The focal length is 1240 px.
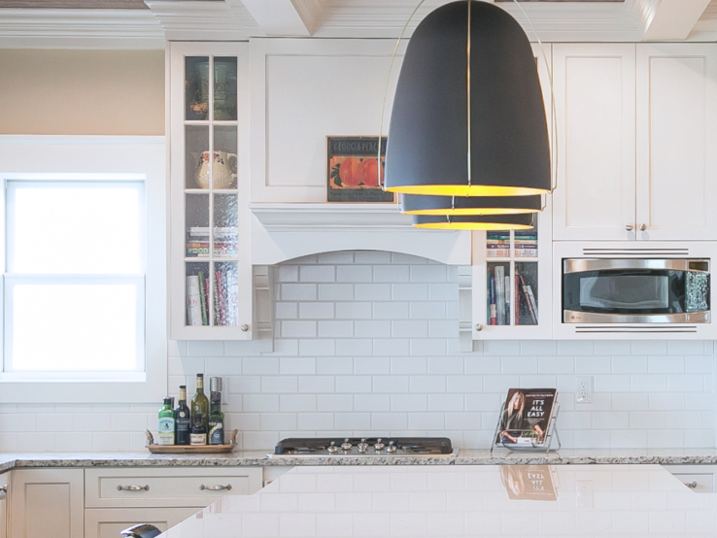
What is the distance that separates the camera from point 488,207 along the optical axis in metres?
3.38

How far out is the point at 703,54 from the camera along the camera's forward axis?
5282mm

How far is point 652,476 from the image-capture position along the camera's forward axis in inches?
149

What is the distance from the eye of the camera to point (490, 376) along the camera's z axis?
565cm

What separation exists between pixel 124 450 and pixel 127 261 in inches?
34.8

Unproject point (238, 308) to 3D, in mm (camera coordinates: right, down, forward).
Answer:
(-516, 173, 5451)

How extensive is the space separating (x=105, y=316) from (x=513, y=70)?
3.46m

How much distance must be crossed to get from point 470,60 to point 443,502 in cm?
111

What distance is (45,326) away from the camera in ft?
19.7

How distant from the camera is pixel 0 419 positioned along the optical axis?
589 cm

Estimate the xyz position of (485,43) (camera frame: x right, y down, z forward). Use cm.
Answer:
(30, -54, 296)

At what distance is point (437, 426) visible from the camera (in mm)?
5664

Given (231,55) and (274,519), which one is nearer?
(274,519)

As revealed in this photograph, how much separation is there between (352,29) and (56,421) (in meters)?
2.26

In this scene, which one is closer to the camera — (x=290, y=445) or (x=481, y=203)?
(x=481, y=203)

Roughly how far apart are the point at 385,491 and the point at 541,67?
2.54m

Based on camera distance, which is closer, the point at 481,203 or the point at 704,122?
the point at 481,203

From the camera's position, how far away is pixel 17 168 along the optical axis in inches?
232

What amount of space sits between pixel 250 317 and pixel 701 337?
6.43 feet

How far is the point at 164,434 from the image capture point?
554 centimetres

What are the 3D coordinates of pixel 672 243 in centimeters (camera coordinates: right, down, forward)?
(135, -11, 522)
